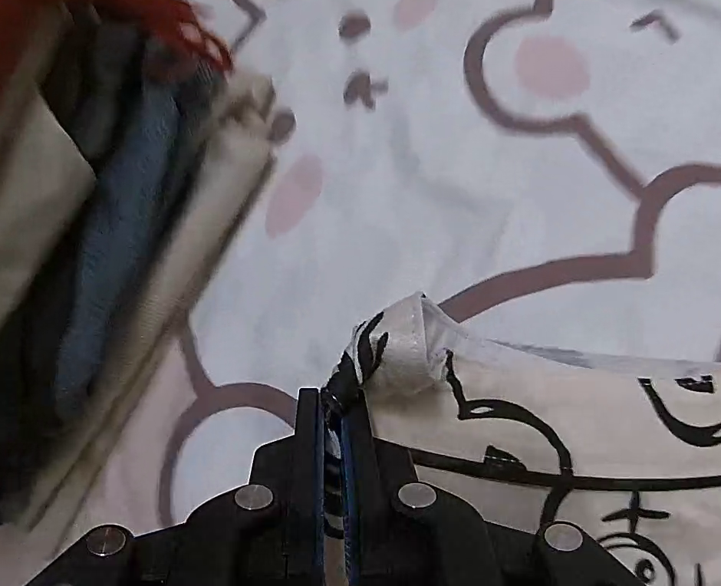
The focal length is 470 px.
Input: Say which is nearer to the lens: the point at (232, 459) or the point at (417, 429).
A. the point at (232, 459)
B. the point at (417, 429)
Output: B
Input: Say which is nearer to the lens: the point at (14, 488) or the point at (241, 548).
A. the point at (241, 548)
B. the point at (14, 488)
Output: A
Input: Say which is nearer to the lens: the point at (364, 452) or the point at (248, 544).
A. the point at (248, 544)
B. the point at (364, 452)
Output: A
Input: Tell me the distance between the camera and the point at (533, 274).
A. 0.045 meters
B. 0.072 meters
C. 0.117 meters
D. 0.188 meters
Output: D
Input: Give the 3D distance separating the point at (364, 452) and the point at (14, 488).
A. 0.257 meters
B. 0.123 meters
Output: A
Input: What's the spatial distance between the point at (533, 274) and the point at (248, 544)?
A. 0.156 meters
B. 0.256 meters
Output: A
